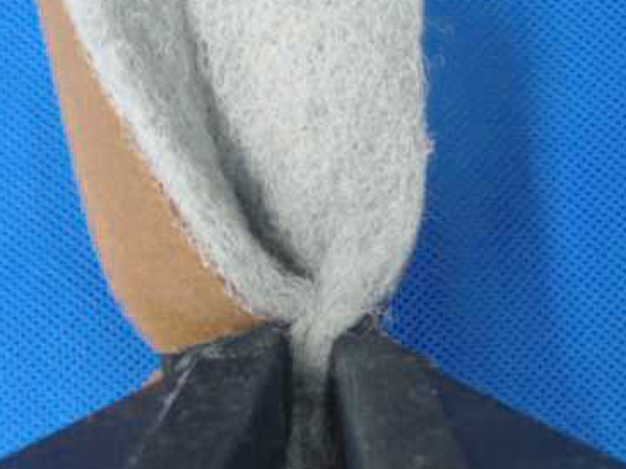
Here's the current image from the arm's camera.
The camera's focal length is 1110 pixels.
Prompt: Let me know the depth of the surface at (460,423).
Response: Approx. 10.0 centimeters

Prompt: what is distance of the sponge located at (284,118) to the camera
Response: Approx. 15.9 centimeters

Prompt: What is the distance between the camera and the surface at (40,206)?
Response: Approx. 18.1 centimeters

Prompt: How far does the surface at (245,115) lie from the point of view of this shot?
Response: Approx. 16.0 centimeters

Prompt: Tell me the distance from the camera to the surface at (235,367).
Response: Approx. 12.3 centimeters

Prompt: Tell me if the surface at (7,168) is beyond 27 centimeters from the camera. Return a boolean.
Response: False

